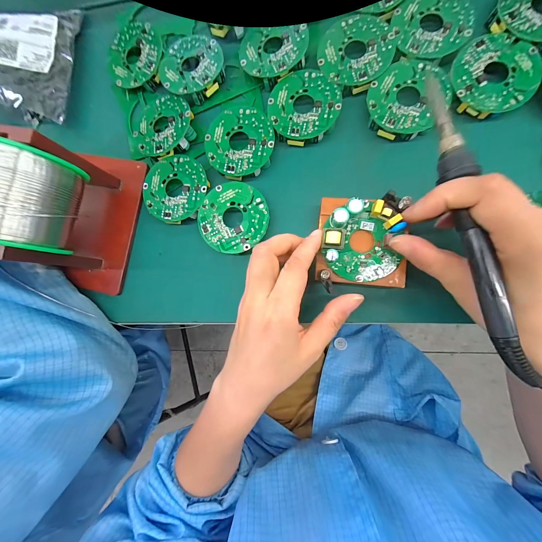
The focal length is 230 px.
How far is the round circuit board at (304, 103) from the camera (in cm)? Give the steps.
Edge pixels: (303, 69), (303, 146)
True size ≈ 7.2 cm
Size in the image = 146 - 69 = 77 px
Distance from the camera = focal length · true size / size in the image = 230 · 7.2 / 77 = 21.5 cm
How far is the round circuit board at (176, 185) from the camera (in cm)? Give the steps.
Edge pixels: (175, 154), (175, 223)
True size ≈ 6.8 cm
Size in the image = 223 - 154 = 69 px
Distance from the camera = focal length · true size / size in the image = 230 · 6.8 / 69 = 22.7 cm
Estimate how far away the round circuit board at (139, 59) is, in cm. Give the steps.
Edge pixels: (133, 21), (133, 89)
True size ≈ 7.0 cm
Size in the image = 89 - 21 = 68 px
Distance from the camera = focal length · true size / size in the image = 230 · 7.0 / 68 = 23.7 cm
